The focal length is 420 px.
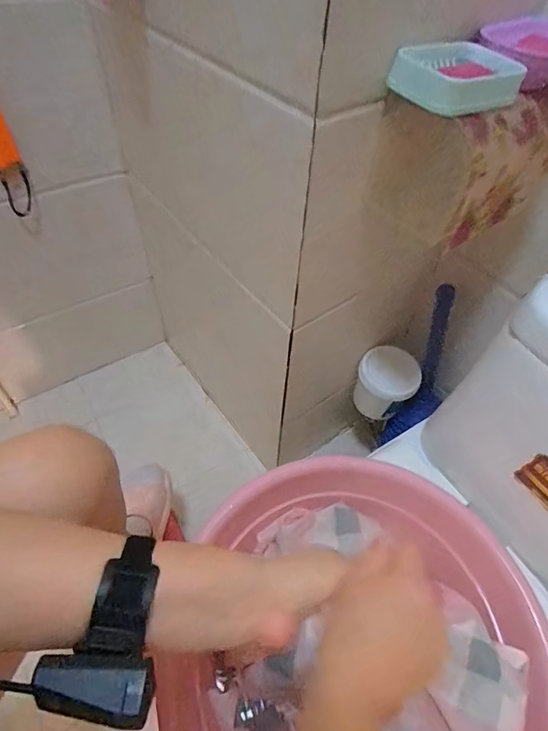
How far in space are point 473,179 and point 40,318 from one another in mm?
1026

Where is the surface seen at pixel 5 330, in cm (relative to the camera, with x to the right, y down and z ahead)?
(-66.2, -8.7, 103.5)

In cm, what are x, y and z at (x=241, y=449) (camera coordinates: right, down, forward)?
(-8.4, 22.1, 110.6)

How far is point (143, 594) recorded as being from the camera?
28.0 cm

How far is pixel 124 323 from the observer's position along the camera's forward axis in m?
1.215

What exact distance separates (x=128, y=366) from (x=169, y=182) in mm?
578

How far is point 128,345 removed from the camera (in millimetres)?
1263

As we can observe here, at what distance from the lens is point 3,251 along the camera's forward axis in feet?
2.995

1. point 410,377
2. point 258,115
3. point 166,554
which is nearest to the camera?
point 166,554

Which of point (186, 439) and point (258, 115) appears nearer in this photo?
point (258, 115)

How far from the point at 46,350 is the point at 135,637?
103.7 cm

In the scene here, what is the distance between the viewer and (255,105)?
0.470 metres

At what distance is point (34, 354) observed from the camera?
1124 mm

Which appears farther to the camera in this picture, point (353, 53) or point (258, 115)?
point (258, 115)

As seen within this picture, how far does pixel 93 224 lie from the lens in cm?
98.1

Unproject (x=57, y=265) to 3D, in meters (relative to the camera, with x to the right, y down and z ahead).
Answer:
(-0.520, -0.239, 1.007)

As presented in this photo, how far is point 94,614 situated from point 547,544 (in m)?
0.641

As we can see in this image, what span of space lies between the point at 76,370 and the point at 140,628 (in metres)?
1.078

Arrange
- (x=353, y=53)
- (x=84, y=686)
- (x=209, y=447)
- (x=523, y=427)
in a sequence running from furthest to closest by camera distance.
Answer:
1. (x=209, y=447)
2. (x=523, y=427)
3. (x=353, y=53)
4. (x=84, y=686)

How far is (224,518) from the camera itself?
466mm

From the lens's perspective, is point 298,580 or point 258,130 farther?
point 258,130

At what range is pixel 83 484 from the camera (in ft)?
1.201

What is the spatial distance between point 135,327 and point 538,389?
3.345 feet
